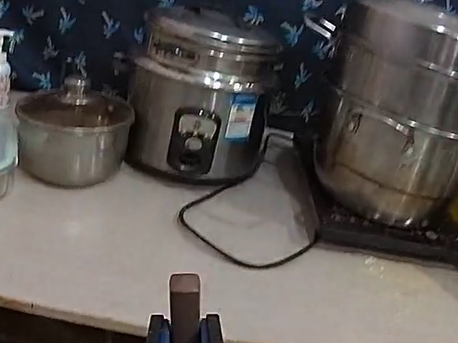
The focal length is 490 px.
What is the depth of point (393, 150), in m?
0.63
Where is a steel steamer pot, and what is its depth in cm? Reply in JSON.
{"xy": [412, 97], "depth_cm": 59.4}
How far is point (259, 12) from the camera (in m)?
0.90
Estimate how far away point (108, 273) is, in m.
0.57
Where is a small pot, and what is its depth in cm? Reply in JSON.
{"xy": [71, 133], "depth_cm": 68.1}
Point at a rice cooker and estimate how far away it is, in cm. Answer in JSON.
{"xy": [202, 83], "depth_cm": 69.6}
